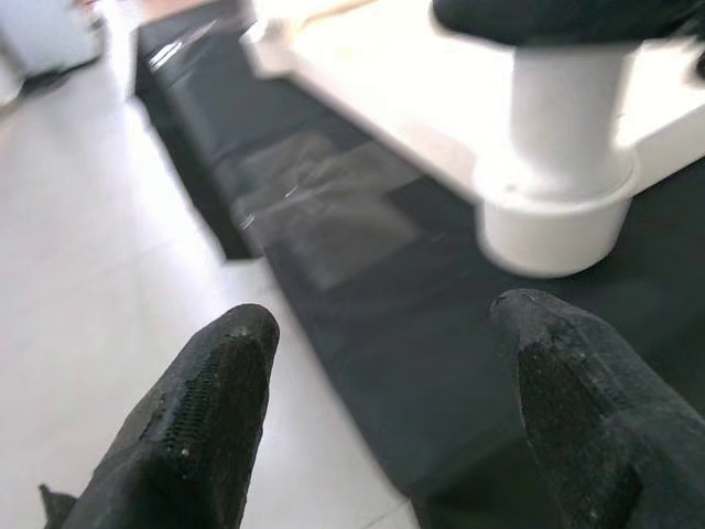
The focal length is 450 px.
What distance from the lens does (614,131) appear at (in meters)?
0.18

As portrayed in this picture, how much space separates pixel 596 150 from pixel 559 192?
0.02m

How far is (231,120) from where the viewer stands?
46.5 cm

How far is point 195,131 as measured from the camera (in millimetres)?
478

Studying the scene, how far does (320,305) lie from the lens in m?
0.26

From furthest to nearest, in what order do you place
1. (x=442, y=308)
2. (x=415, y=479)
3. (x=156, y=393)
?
(x=442, y=308) > (x=415, y=479) > (x=156, y=393)

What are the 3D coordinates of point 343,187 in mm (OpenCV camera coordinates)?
(-8, -57, 337)

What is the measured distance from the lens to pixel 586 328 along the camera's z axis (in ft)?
0.25

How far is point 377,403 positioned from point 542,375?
0.15m

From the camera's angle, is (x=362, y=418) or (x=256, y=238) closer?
(x=362, y=418)

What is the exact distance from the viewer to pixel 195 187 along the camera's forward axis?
84.6cm

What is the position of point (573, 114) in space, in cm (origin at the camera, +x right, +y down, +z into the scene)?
(8.6, -5.8, 17.2)

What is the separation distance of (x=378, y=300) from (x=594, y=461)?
0.20 metres

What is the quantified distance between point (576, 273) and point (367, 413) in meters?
0.13

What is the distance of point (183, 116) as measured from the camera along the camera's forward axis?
514 mm

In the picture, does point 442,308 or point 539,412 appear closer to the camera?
point 539,412

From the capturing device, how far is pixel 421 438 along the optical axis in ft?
0.64
